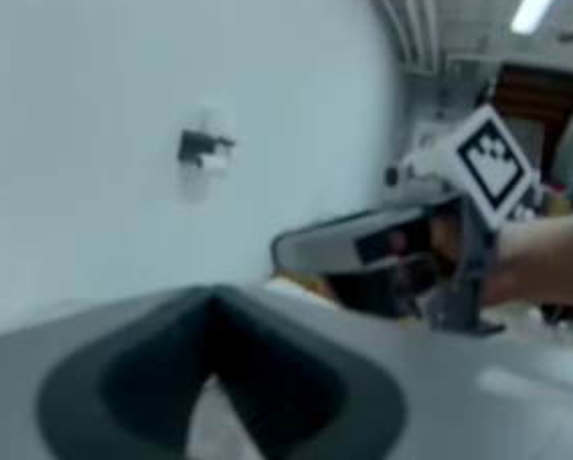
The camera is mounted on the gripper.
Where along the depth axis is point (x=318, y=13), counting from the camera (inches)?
about 53.5 in
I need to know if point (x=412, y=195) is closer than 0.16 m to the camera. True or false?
false
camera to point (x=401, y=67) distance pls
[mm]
about 3706 mm
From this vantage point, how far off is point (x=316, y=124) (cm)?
about 167.2 cm
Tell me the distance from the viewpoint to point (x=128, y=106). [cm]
about 62.9 cm
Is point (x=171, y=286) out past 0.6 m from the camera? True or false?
true
